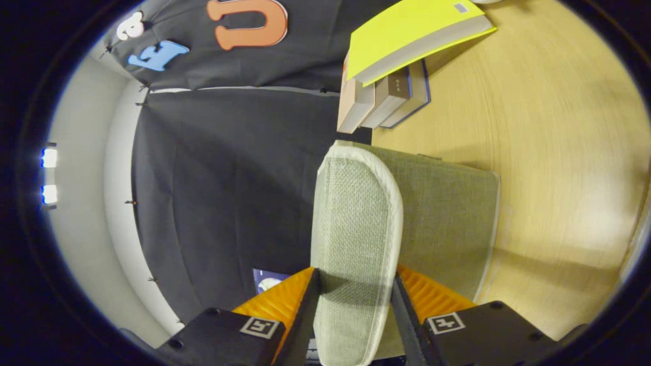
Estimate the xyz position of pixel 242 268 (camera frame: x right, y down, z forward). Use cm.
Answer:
(-48.7, 54.6, 101.2)

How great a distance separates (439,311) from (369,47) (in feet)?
1.27

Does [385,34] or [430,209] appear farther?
[385,34]

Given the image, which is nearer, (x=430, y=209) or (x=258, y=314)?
(x=258, y=314)

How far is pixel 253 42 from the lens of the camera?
20.03 inches

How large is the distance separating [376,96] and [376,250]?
12.23 inches

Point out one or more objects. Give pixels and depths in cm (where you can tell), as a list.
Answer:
- green fabric storage box (450, 216): 13.8 cm
- wooden table (553, 139)
- yellow book (411, 31)

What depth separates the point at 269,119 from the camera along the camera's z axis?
87.3 centimetres

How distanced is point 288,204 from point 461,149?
856mm

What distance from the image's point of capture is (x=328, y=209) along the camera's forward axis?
0.402 feet

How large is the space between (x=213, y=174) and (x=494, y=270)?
1.10 meters

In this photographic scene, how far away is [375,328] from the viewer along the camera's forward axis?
106 millimetres

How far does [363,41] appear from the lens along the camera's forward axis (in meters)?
0.28

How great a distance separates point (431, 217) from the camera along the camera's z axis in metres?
0.13

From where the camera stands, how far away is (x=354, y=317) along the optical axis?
0.11 m

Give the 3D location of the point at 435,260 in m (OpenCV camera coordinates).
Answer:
(0.085, 0.071, 0.135)

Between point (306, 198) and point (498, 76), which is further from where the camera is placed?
point (306, 198)

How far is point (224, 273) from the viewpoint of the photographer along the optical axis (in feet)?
3.31
